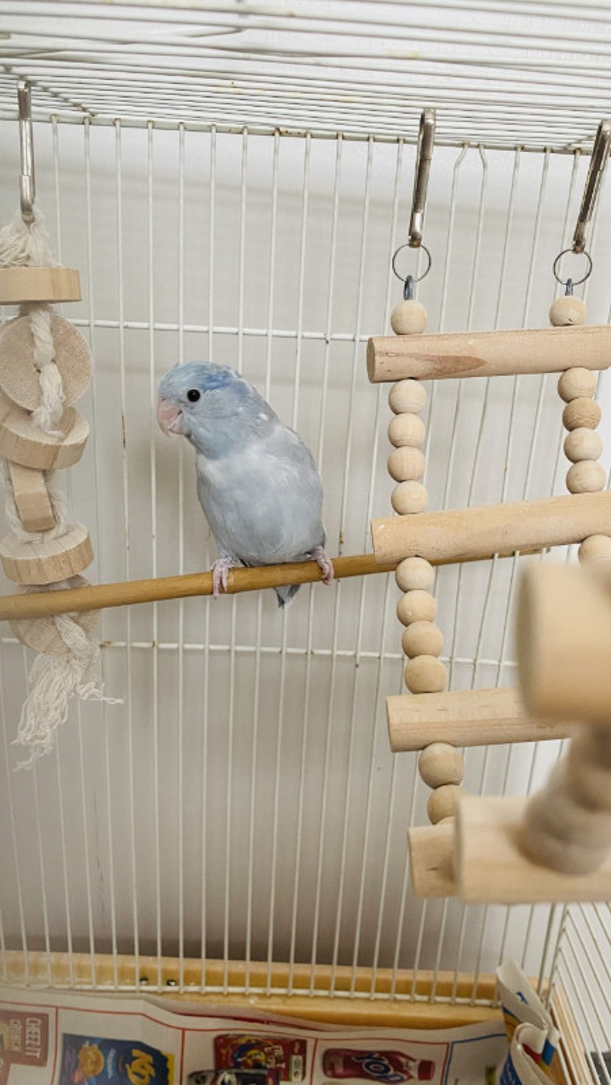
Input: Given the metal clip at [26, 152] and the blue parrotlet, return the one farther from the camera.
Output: The blue parrotlet.
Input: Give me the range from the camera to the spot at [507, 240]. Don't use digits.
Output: Forty-five centimetres.
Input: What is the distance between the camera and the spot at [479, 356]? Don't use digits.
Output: Thirty-six centimetres.
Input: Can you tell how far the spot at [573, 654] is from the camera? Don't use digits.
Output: Twenty-one centimetres.
